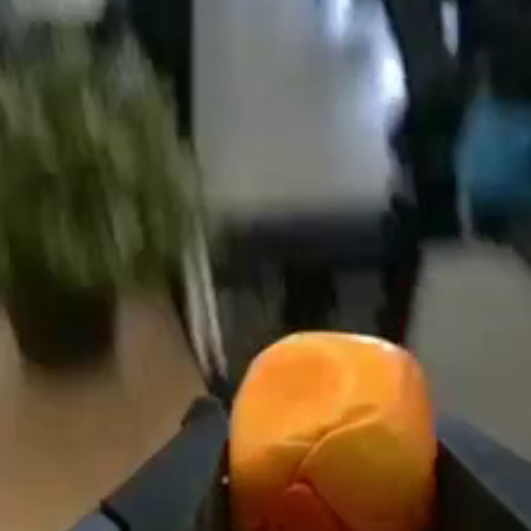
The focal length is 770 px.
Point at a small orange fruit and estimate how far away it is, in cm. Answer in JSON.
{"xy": [333, 458], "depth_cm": 8.7}
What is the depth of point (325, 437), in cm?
8.8
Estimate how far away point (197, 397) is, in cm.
50.8
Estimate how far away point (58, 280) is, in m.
0.433
